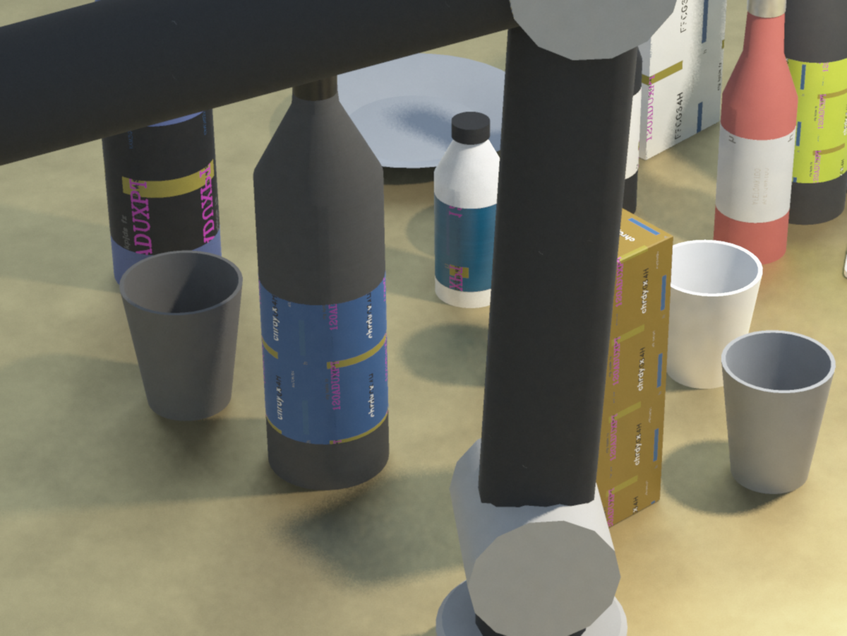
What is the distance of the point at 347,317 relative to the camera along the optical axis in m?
1.692

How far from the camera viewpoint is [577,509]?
1.502 meters

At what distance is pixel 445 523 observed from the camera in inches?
68.16

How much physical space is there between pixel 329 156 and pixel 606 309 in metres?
0.278

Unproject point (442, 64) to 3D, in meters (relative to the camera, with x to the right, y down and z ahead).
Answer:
(0.017, -0.233, 2.286)

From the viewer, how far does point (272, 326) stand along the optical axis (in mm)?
1710

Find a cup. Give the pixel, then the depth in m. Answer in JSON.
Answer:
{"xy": [185, 342], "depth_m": 1.791}

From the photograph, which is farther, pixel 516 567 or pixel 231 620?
pixel 231 620

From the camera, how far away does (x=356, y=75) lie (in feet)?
7.457

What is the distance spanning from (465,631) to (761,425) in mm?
279

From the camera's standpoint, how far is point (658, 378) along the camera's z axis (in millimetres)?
1690

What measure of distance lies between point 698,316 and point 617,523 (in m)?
0.185

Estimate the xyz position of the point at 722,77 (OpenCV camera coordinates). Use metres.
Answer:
(0.277, -0.223, 2.301)

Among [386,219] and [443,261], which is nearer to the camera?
[443,261]

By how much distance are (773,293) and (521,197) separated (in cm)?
63.2

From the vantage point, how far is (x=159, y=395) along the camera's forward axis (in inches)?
72.06

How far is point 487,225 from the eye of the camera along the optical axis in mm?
1930

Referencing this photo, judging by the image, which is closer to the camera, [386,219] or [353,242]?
[353,242]
